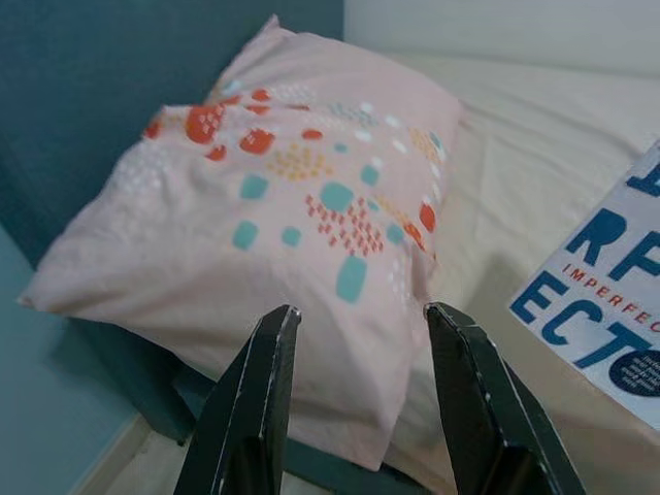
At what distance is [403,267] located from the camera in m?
0.36

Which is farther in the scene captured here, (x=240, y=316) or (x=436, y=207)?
(x=436, y=207)

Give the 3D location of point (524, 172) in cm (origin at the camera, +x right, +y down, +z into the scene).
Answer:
(27.1, -10.6, 59.7)

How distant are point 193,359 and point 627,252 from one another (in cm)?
35.3

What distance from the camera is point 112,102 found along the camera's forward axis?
0.45 meters

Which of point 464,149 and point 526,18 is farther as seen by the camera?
point 526,18

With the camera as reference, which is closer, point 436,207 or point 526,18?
point 436,207

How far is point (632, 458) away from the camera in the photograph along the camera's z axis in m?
0.32

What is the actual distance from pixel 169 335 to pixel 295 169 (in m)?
0.18

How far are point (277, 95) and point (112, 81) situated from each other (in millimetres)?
175

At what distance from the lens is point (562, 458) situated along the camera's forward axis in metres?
0.07

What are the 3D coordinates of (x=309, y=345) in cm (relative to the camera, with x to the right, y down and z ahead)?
(-1.8, 7.5, 32.1)

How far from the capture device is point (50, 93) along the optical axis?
1.275 ft

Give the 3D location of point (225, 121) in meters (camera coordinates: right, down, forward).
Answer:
(-0.105, -0.123, 0.408)

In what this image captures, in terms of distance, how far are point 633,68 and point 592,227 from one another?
797mm

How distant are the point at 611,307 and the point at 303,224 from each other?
8.73 inches

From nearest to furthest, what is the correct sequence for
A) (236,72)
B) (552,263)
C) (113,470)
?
(552,263), (236,72), (113,470)

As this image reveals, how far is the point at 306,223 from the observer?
33.8cm

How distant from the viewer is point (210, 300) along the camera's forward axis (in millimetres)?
332

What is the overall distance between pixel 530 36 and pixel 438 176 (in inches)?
23.77

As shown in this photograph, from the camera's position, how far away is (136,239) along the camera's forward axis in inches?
13.98

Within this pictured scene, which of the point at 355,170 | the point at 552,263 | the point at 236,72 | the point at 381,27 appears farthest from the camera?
the point at 381,27

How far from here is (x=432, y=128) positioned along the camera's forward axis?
1.780 ft
